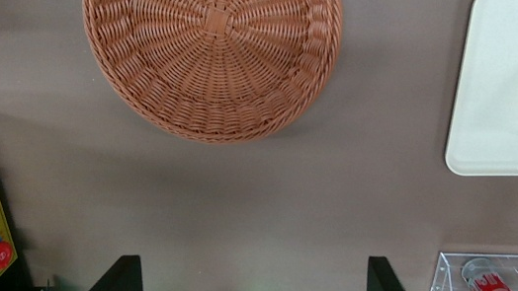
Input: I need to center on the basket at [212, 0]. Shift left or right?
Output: Left.
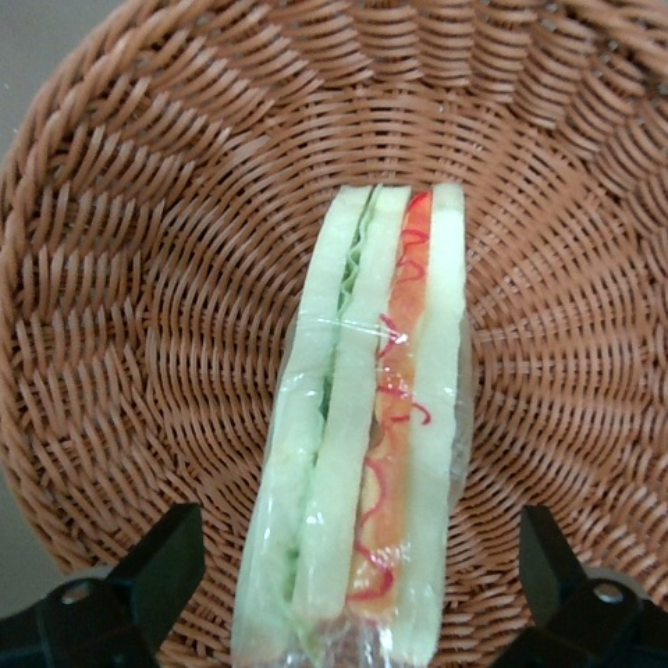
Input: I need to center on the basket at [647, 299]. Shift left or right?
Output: Right.
